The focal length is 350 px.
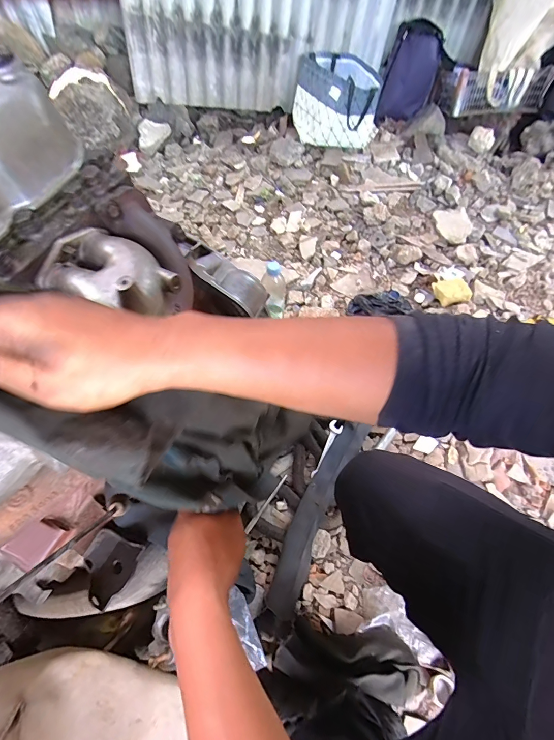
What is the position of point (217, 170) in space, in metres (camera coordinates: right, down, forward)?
(-0.244, -0.820, 1.444)

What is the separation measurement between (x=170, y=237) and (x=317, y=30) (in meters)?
1.47

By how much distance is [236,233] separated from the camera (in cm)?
127.8

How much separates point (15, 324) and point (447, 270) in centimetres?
120.6

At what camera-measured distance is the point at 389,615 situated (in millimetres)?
651

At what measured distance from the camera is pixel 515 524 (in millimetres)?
399

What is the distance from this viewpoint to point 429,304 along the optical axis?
3.465 feet

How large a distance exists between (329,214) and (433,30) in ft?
2.49

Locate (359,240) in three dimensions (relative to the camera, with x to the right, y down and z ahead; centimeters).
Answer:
(28.6, -44.9, 122.0)

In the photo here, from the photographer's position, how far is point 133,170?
145.1 cm

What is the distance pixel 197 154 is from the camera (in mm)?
1527

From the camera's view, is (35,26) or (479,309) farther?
(35,26)

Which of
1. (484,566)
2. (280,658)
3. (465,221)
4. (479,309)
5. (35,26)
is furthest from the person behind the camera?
(35,26)

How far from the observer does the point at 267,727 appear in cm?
21.7

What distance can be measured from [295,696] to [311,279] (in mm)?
1015

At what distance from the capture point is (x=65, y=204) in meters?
0.38

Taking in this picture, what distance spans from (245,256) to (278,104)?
88.1 centimetres

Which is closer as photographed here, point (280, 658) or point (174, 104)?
point (280, 658)

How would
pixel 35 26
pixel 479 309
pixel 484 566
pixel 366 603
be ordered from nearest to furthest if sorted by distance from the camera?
pixel 484 566, pixel 366 603, pixel 479 309, pixel 35 26

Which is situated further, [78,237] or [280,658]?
[280,658]

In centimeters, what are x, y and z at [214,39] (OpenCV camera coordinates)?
(-23.7, -125.7, 133.4)

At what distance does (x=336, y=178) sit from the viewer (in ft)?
4.61

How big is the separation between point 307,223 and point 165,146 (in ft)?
2.65
